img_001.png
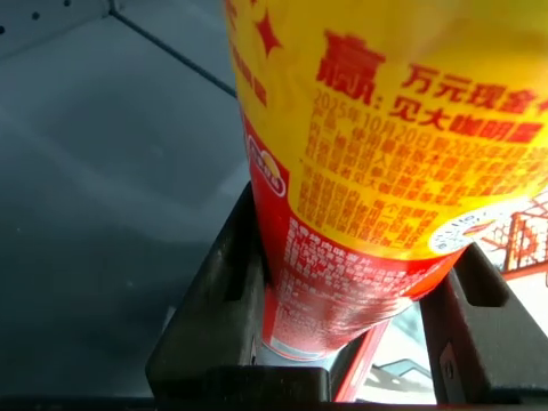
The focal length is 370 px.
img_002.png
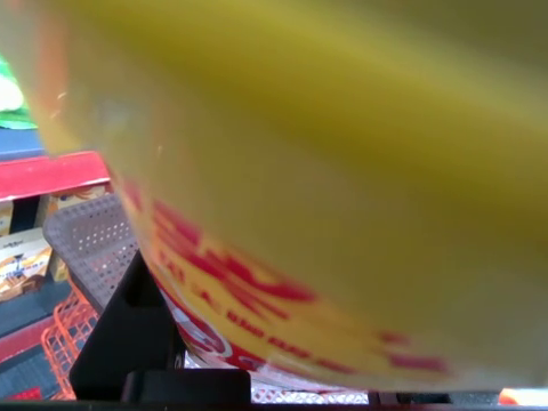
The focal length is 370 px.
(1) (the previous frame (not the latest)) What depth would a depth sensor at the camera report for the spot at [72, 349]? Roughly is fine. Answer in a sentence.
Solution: The camera is separated from the spot at [72, 349] by 18 cm.
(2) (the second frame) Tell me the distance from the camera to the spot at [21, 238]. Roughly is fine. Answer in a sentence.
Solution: From the lens, the spot at [21, 238] is about 56 cm away.
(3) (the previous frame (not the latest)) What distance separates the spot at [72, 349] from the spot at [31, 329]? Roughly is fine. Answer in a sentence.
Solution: The distance from the spot at [72, 349] to the spot at [31, 329] is 2 cm.
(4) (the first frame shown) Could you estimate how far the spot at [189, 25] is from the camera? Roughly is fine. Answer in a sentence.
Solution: From the lens, the spot at [189, 25] is about 31 cm away.
